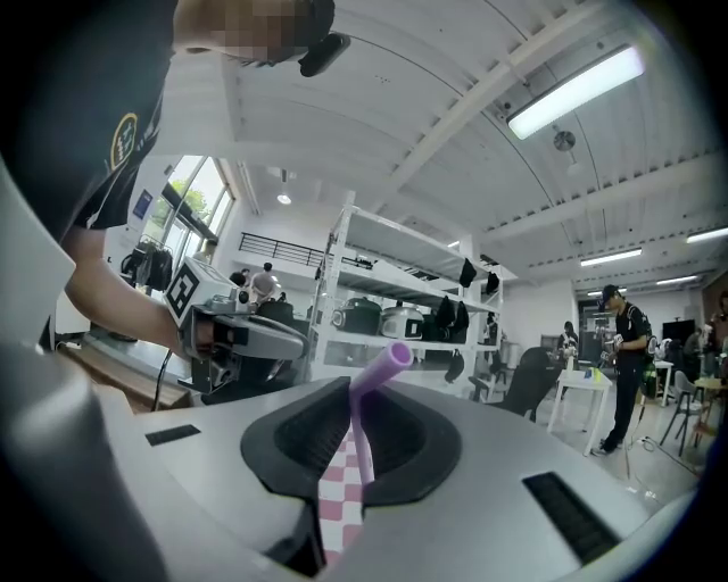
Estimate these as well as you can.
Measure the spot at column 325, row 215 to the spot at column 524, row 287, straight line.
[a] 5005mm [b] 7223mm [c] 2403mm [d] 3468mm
b
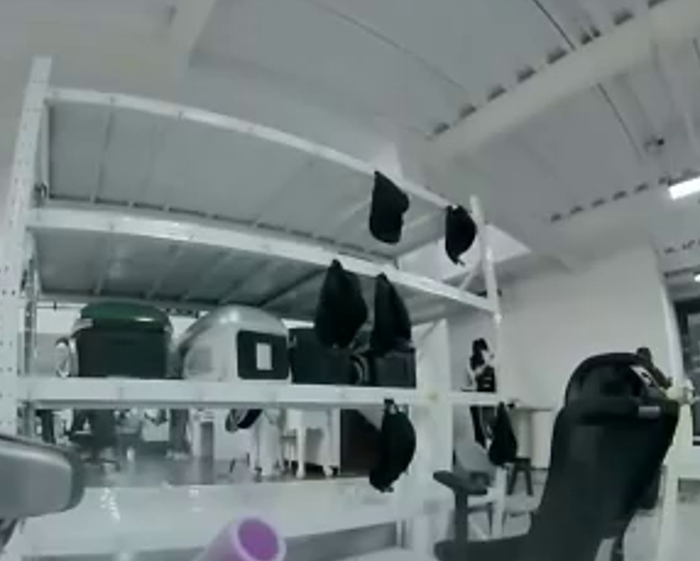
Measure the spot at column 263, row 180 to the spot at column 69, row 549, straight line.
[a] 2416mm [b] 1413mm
b
